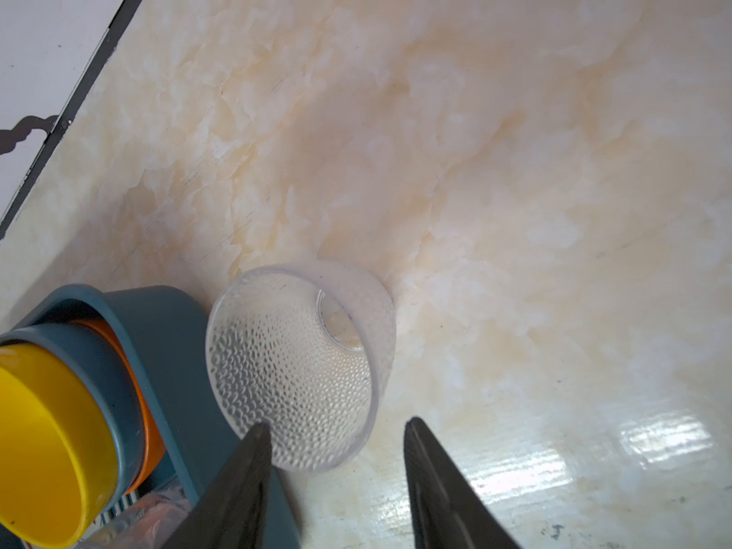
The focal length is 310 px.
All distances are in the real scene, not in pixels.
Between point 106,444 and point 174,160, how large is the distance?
0.570ft

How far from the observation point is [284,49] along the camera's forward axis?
17.4 cm

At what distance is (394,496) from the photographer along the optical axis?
0.645 ft

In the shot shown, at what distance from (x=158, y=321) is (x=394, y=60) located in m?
0.188

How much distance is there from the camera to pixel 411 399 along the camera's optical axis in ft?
0.602

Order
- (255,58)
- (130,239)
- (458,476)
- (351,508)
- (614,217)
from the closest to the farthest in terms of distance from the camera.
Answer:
(458,476) → (614,217) → (255,58) → (351,508) → (130,239)

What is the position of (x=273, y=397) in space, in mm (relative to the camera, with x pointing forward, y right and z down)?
(138, -43, 52)

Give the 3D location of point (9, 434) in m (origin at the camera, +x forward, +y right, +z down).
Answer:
(0.178, -0.227, 0.096)

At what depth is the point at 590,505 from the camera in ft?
0.536

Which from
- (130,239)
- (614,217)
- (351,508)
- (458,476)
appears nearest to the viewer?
(458,476)

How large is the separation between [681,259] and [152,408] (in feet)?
0.803

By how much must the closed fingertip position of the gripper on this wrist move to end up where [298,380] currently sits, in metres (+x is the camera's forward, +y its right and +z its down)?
(0.057, -0.024, 0.003)

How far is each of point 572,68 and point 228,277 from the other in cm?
21.8

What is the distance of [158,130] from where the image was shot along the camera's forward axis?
213mm

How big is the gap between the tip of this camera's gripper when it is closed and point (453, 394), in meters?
0.099

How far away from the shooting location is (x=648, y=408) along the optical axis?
0.150m

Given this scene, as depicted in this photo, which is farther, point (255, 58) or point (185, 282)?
point (185, 282)

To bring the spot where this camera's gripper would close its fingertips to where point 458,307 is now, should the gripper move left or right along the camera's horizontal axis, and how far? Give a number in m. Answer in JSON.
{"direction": "right", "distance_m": 0.057}

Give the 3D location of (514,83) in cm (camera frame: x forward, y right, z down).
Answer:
(14.4, 6.6, -8.2)

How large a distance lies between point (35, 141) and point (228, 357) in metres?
0.354

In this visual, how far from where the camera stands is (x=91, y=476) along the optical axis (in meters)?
0.145

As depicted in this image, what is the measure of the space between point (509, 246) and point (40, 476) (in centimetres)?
30.9

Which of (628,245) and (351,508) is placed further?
(351,508)

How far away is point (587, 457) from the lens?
0.160 m

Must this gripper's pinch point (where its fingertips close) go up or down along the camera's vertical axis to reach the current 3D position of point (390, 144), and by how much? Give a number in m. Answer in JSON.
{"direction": "up", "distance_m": 0.112}

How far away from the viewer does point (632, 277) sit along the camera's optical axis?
0.470ft
